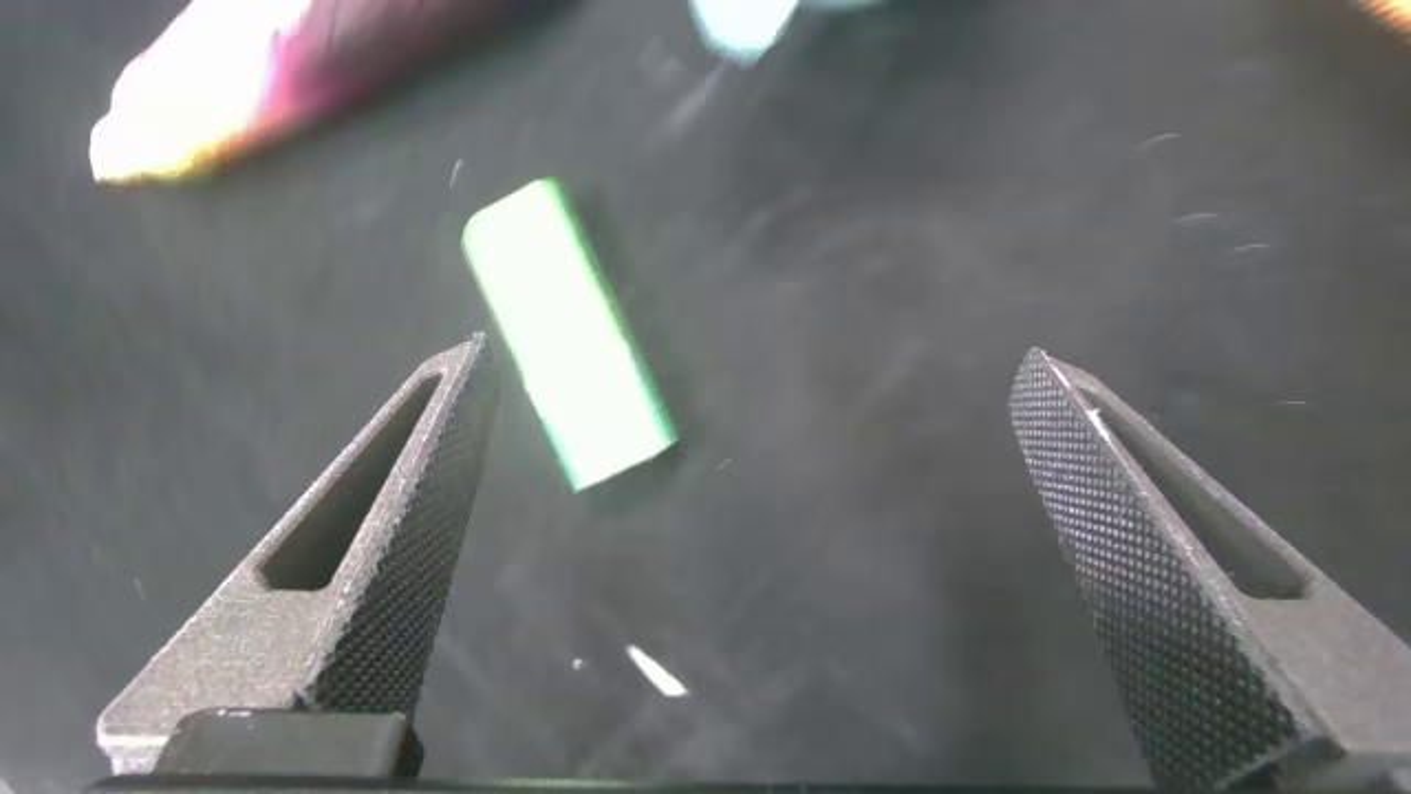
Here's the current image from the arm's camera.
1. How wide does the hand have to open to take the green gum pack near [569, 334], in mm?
31 mm.
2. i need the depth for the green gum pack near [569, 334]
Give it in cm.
19.5 cm.
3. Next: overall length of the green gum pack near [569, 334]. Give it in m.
0.082 m.
